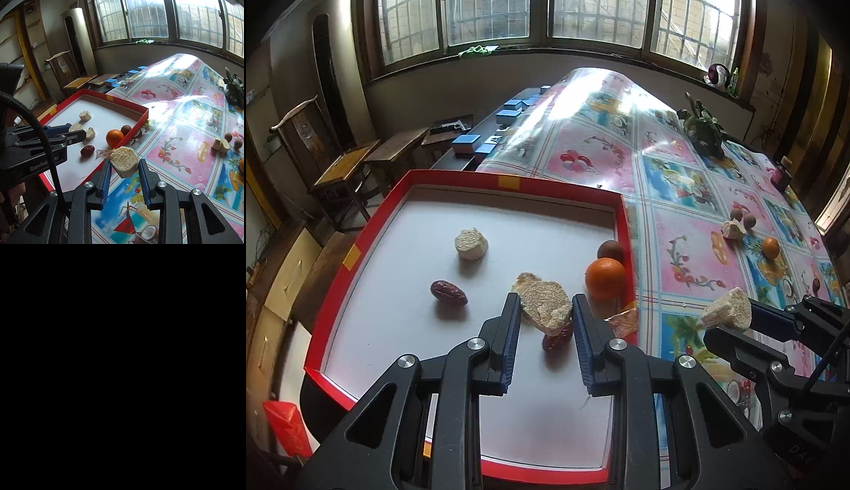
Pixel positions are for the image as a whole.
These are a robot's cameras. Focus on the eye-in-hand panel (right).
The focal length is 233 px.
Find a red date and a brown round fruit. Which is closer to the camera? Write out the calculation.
Red date: at (448, 292), depth ≈ 16.7 cm
Brown round fruit: at (610, 250), depth ≈ 19.7 cm
Compare the depths: 16.7 < 19.7
Answer: red date
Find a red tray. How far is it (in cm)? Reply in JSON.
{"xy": [359, 249], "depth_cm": 18.2}
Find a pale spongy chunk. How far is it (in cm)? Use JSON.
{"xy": [546, 307], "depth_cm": 11.4}
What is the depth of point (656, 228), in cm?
25.4
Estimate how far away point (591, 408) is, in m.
0.137
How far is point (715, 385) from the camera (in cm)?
5.0
